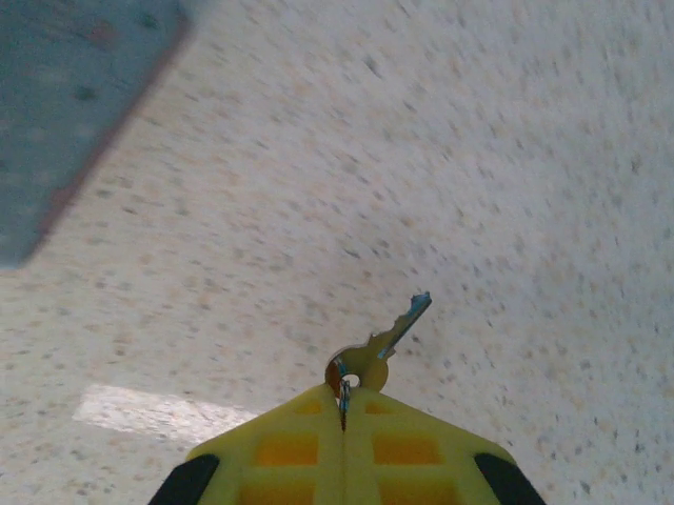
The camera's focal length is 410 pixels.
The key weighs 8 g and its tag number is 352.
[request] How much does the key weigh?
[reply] The key weighs 8 g.
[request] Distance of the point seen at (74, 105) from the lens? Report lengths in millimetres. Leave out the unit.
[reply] 156
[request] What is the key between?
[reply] The tips of the yellow gripper.
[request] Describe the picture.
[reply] A yellow gripper holds a small metal key by its ring above a pale speckled floor, with a blue-grey object in the top left corner.
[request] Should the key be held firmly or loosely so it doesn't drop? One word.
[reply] Firmly
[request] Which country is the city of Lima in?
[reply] Lima is in Peru.
